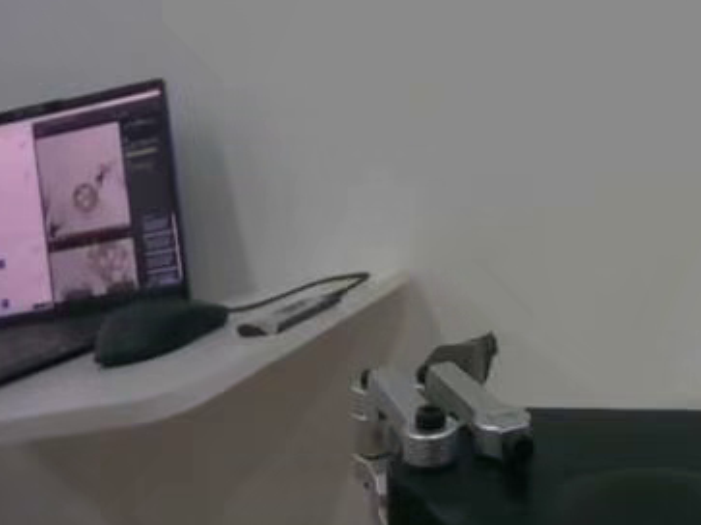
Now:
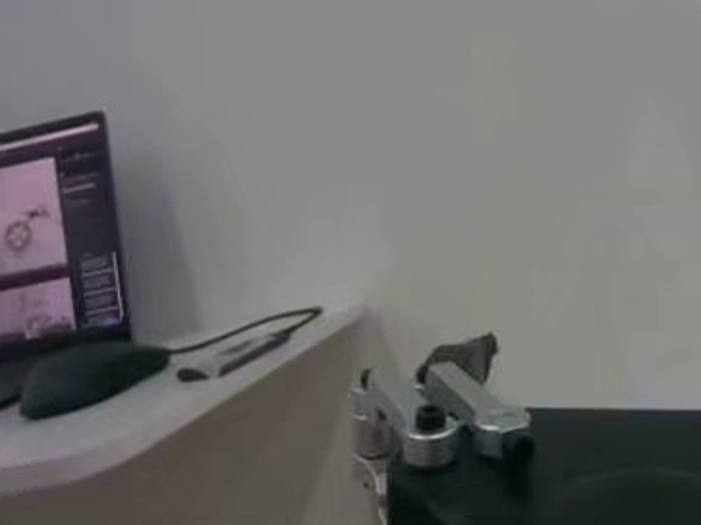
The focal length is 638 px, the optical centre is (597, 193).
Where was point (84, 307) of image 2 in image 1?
[146, 266]
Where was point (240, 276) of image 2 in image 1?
[290, 241]
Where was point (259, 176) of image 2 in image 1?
[309, 144]
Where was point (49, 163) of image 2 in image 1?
[114, 127]
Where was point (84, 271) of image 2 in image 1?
[146, 232]
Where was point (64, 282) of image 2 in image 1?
[128, 242]
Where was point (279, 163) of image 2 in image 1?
[328, 131]
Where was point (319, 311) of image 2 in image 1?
[367, 276]
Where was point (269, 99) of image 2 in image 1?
[319, 68]
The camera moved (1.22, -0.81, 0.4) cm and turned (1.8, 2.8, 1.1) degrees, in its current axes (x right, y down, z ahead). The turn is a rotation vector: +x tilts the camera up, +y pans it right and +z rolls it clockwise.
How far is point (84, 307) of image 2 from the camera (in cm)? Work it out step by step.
Match in image 1: (146, 266)
Lens distortion: too large to triangulate
Depth: about 64.2 cm
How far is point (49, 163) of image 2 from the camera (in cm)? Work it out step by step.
Match in image 1: (114, 127)
Lens distortion: too large to triangulate
Depth: about 65.2 cm
